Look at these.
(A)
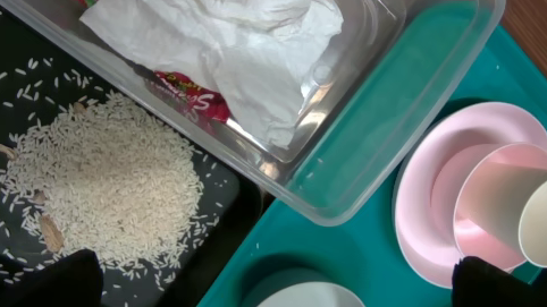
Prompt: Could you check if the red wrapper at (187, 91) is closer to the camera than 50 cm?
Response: Yes.

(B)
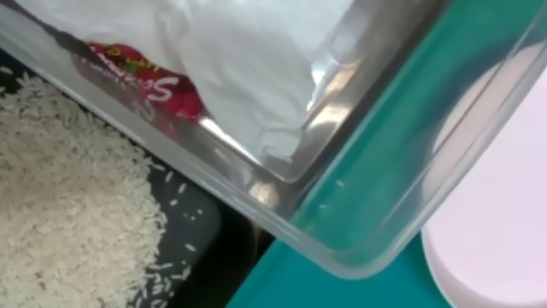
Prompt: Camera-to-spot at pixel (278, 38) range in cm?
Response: ~27.0 cm.

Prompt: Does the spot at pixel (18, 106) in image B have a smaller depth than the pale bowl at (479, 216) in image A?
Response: Yes.

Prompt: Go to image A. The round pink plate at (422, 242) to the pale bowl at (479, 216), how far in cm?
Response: ~6.5 cm.

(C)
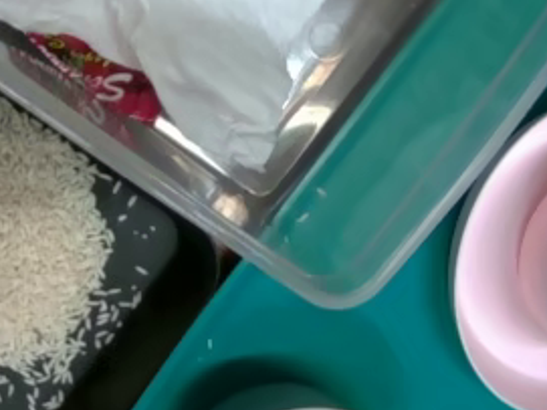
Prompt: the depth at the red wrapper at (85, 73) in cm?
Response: ~25.0 cm.

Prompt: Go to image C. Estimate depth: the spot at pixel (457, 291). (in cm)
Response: ~34.7 cm.

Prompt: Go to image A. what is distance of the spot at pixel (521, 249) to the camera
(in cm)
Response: ~27.9 cm.

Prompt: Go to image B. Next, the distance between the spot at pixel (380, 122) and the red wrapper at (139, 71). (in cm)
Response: ~13.1 cm.

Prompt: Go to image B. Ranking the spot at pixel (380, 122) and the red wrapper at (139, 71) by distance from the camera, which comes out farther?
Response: The spot at pixel (380, 122).

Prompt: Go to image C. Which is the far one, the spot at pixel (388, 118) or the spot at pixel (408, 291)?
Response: The spot at pixel (408, 291).

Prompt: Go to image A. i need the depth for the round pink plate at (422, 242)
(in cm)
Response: ~36.3 cm.

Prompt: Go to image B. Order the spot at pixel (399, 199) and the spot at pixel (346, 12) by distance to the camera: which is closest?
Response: The spot at pixel (399, 199).

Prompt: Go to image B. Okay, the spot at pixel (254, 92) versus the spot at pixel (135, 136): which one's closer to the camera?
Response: The spot at pixel (135, 136).

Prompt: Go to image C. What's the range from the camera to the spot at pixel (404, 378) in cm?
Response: ~36.7 cm.

